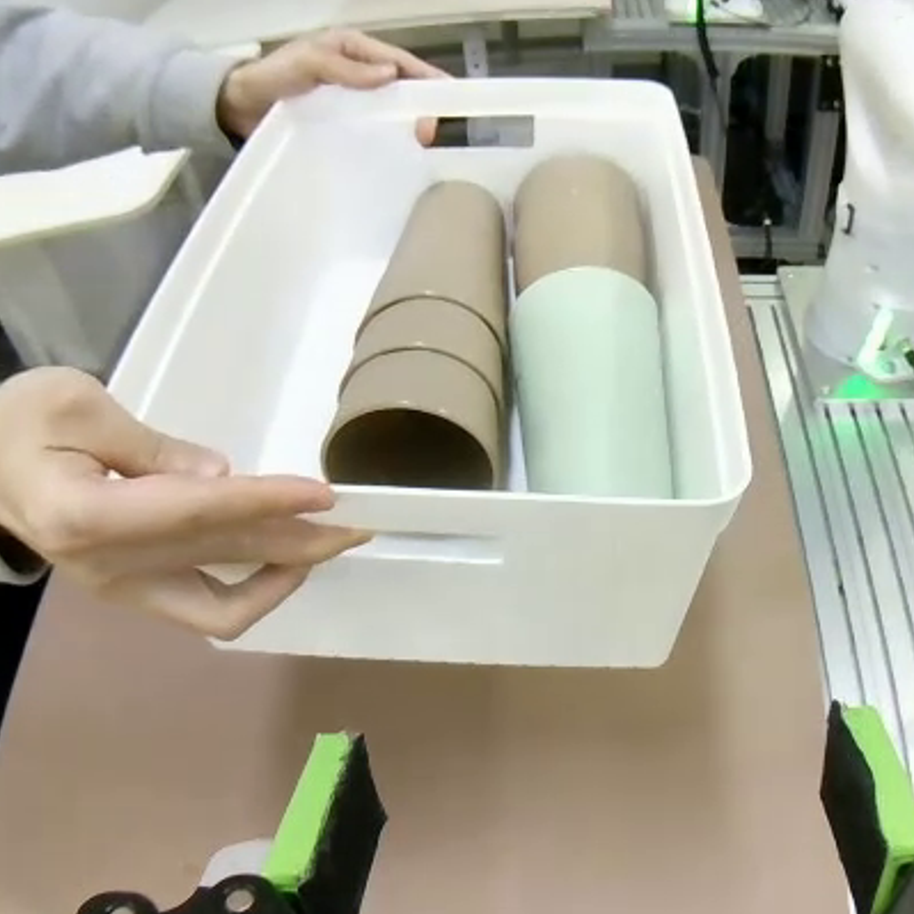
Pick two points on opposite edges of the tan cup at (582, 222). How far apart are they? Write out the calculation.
Physical size ≈ 7.8 cm
Edges: (514, 227), (642, 218)
Apparent size = √((642 − 514)² + (227 − 218)²) = 128 px
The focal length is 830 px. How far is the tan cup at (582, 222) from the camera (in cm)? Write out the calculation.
Distance from the camera = focal length × physical size / apparent size = 830 × 7.8 / 128 = 50.6 cm
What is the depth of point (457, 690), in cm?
54.4
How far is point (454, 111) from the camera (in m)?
0.512
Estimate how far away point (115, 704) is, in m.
0.546
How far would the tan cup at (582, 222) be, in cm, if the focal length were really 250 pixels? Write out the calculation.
Distance from the camera = focal length × physical size / apparent size = 250 × 7.8 / 128 = 15.2 cm
